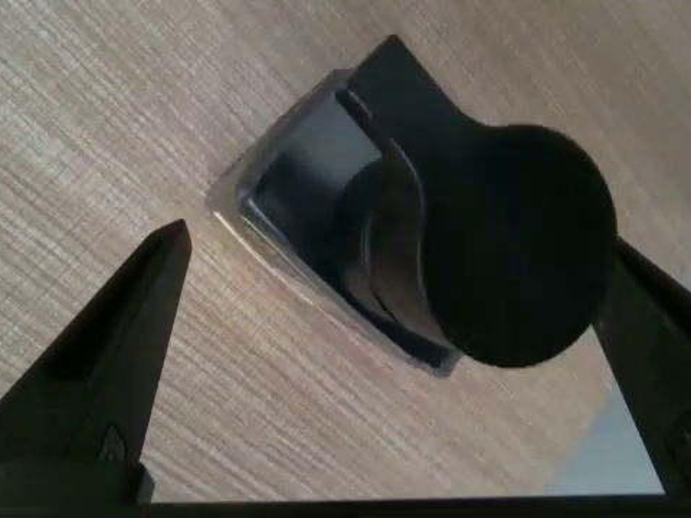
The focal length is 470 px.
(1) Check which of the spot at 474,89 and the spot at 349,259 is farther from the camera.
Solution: The spot at 474,89
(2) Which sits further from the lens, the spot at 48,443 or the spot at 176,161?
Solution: The spot at 176,161
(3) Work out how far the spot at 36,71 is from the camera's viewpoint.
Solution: 14.9 cm
